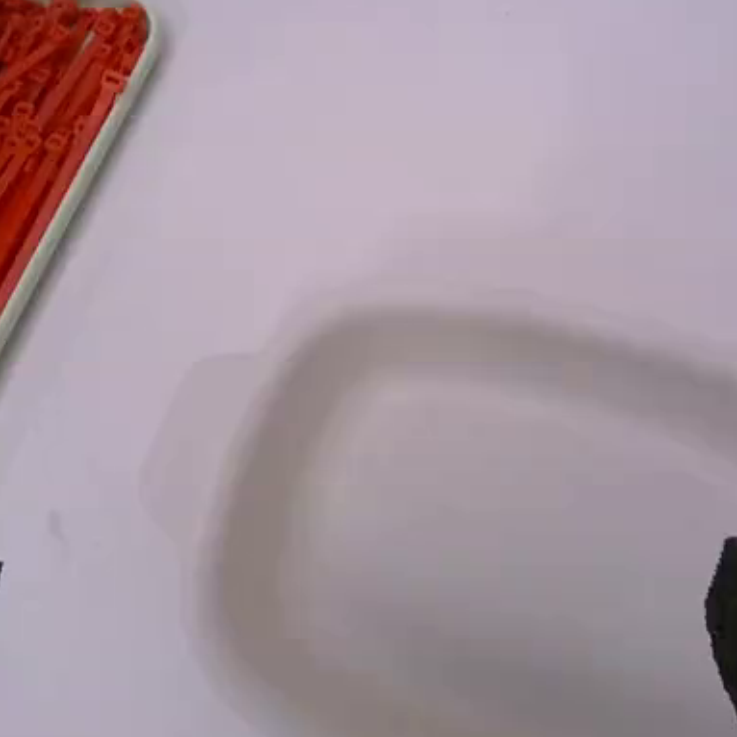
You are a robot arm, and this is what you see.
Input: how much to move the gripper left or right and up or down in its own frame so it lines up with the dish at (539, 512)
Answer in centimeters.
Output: Move 6.2 cm right and 9.8 cm down.
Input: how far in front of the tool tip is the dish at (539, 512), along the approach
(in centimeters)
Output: 12.6 cm in the pointing direction.
